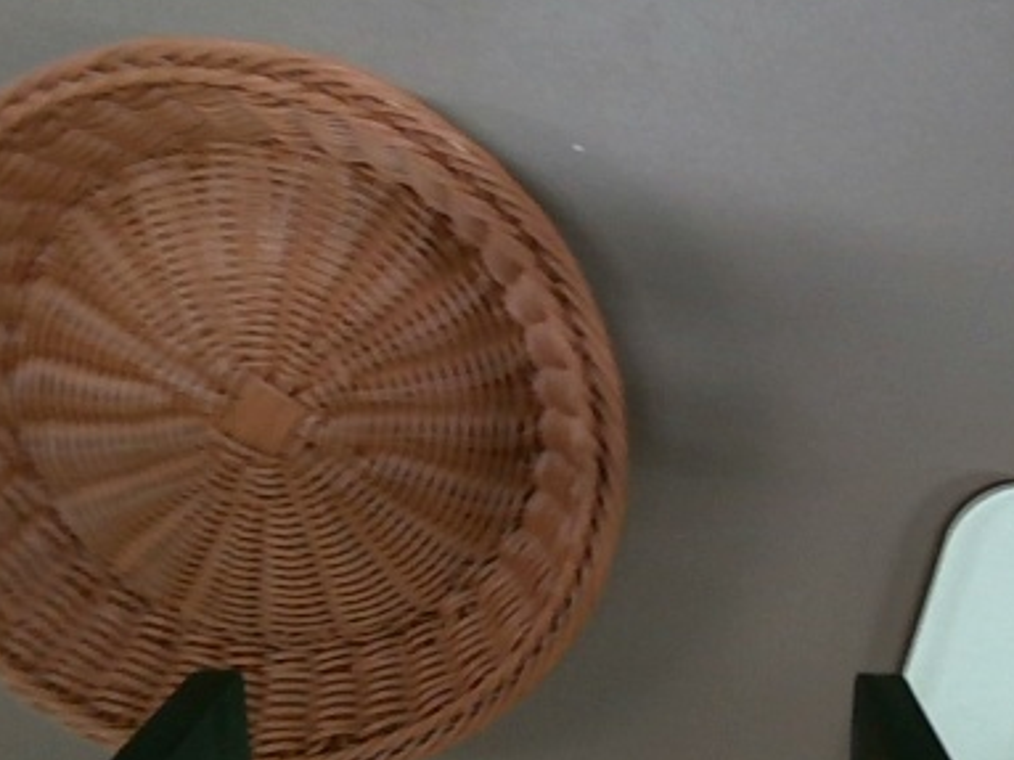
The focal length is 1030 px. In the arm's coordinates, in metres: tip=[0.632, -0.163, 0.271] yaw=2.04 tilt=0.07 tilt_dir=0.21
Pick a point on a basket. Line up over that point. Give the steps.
Basket: pixel (231, 369)
Where the gripper would land: (607, 365)
Offset right in the picture ≈ -0.154 m
Offset up in the picture ≈ -0.012 m
Picture right, in the arm's axes = (cos(yaw), sin(yaw)) = (cos(2.04), sin(2.04)) = (-0.452, 0.892)
Picture up, in the arm's axes = (-sin(yaw), cos(yaw)) = (-0.892, -0.452)
Move = offset right × picture right + offset up × picture up = -0.154 × (-0.452, 0.892) + (-0.012) × (-0.892, -0.452) = (0.080, -0.132) m
Target = tip + move = (0.632, -0.163) + (0.080, -0.132) = (0.712, -0.295) m
Distance to move = √(0.080² + (-0.132)²) = 0.154 m
Lined up before moving (within 0.02 m)? 0.154 ≥ 0.02, so no
